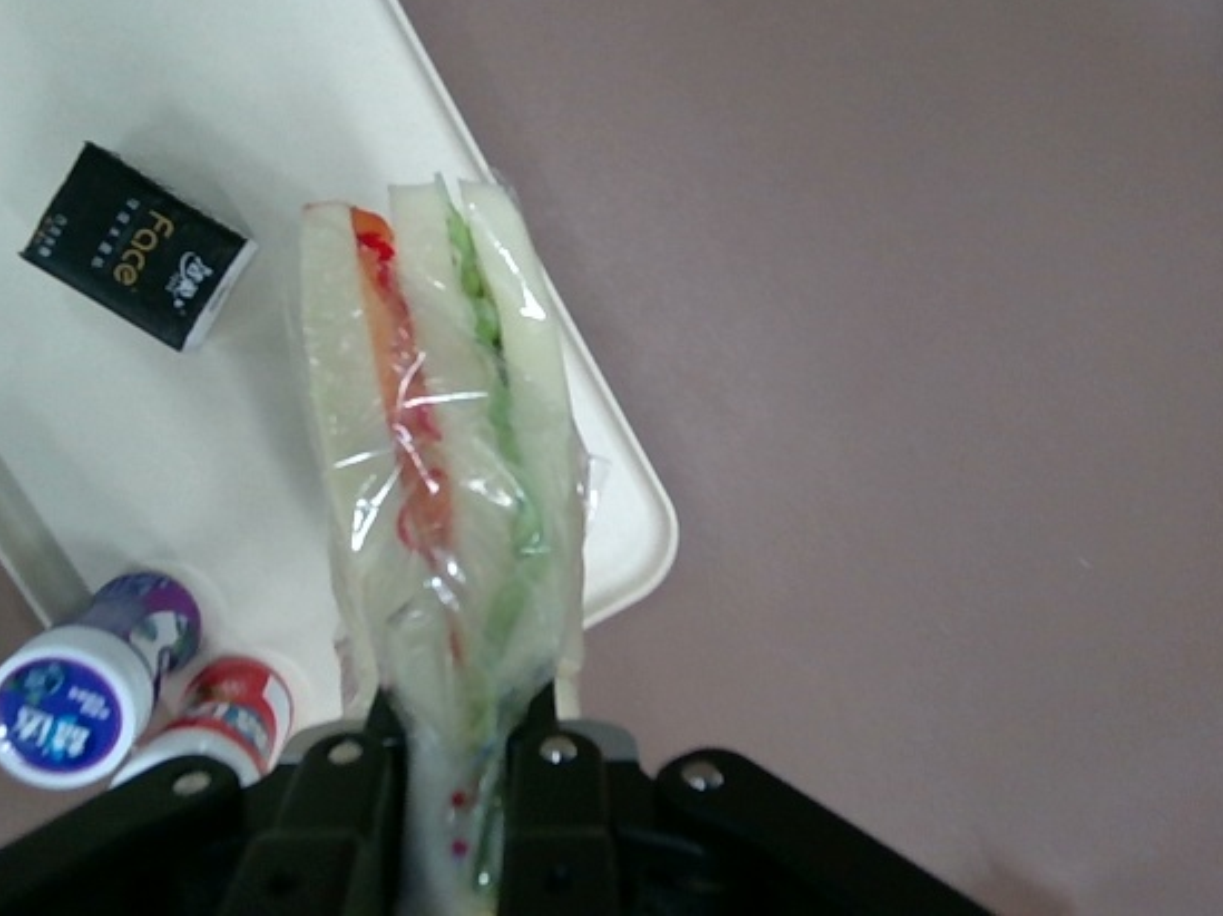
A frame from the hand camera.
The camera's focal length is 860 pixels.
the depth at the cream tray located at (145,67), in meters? 0.358m
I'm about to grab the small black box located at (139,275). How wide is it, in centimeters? 5.2cm
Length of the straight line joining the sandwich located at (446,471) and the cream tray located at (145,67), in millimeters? 304mm
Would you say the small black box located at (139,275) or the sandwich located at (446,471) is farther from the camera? The small black box
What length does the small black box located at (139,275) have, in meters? 0.075m
